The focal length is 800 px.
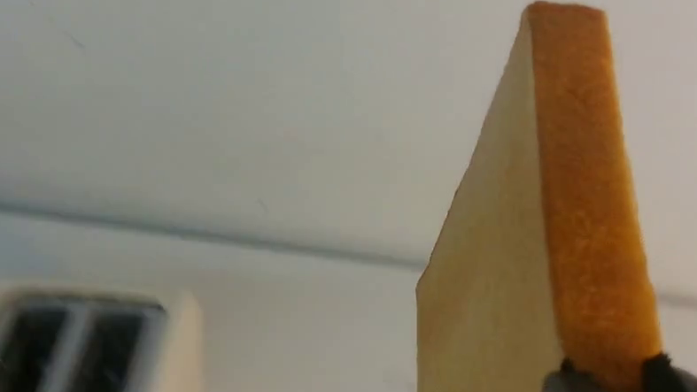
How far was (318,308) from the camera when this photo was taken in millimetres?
683

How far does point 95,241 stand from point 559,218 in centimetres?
65.1

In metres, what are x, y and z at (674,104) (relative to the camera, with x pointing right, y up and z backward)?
(0.225, 0.063, -0.577)

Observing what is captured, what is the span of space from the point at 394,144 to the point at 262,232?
160mm

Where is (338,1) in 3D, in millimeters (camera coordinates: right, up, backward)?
(-7, 131, -548)

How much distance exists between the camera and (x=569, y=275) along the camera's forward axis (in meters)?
0.116

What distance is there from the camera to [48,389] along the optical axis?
1.368 ft

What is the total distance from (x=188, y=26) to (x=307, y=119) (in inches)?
4.49

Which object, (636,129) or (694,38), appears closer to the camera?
(694,38)

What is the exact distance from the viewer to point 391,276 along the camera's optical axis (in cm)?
71.7

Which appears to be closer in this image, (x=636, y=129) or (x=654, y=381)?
(x=654, y=381)

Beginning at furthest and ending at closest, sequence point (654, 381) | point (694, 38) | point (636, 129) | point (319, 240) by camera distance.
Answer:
1. point (319, 240)
2. point (636, 129)
3. point (694, 38)
4. point (654, 381)

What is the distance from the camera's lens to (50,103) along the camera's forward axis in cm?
63.8

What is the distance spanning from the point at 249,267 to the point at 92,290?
0.249m

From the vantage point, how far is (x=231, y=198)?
69.3 cm

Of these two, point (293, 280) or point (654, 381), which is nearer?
point (654, 381)

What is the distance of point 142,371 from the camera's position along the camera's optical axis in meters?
0.426

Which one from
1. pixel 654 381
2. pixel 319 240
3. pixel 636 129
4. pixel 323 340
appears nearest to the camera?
pixel 654 381

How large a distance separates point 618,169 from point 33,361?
38.3cm

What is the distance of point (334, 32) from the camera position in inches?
22.24

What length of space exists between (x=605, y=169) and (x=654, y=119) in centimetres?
49.3

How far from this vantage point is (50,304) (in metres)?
0.456

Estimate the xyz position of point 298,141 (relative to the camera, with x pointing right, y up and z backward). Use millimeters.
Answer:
(-40, 44, -639)
